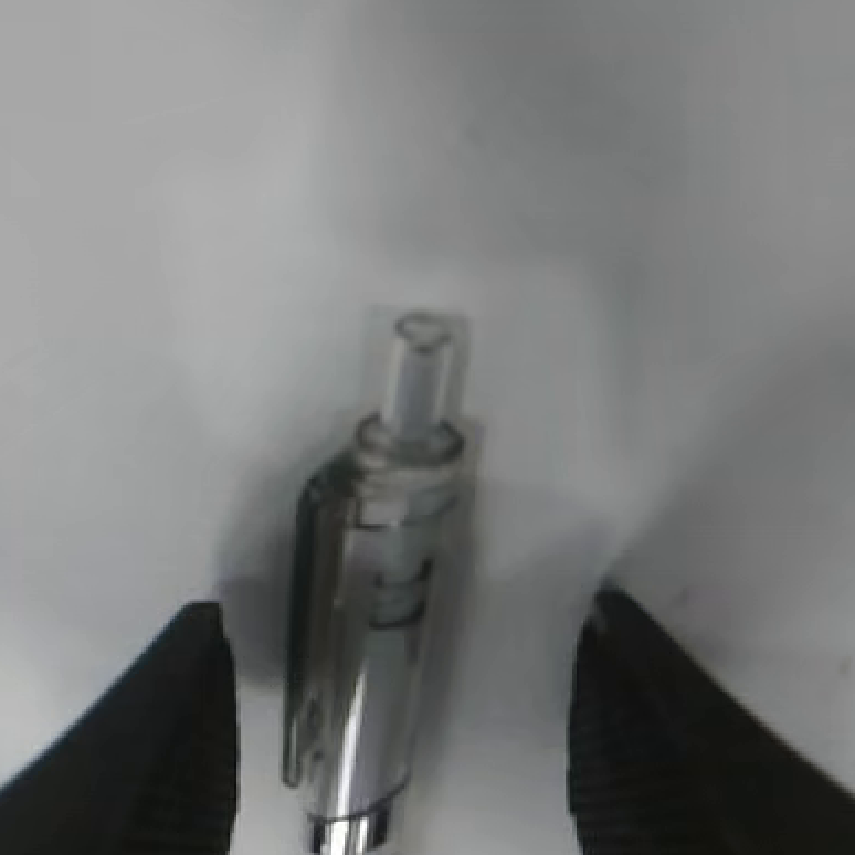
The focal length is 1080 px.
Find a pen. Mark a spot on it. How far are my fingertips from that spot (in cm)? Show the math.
Where the fingertips would meet: pixel (398, 630), depth ≈ 12.1 cm
Pen: pixel (372, 511), depth ≈ 10.4 cm
Ahead = object depth − fingertip depth = 10.4 − 12.1 = -1.7 cm
Right of the fingertips ≈ -0.2 cm
Down from the fingertips ≈ -1.5 cm
Straight-line distance = √(ahead² + right² + down²) = √((-1.7)² + (-0.2)² + (-1.5)²) = 2.3 cm
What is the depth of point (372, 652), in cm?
11.1
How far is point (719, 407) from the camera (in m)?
0.103
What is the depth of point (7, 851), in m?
0.073
